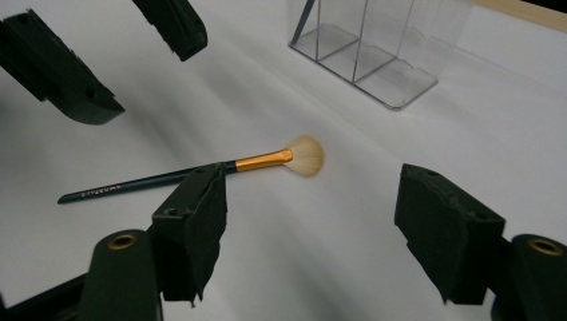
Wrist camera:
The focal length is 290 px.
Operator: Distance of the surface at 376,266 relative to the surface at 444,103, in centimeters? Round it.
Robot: Roughly 14 centimeters in a straight line.
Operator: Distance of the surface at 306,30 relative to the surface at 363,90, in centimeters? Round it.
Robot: Roughly 7 centimeters in a straight line.
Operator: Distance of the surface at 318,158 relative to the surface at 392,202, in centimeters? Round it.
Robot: Roughly 5 centimeters in a straight line.
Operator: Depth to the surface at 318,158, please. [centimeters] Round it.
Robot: Somewhere near 18 centimeters.
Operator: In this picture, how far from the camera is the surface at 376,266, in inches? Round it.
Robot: 6 inches from the camera.
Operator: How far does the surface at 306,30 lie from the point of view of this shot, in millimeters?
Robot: Looks like 244 millimeters.
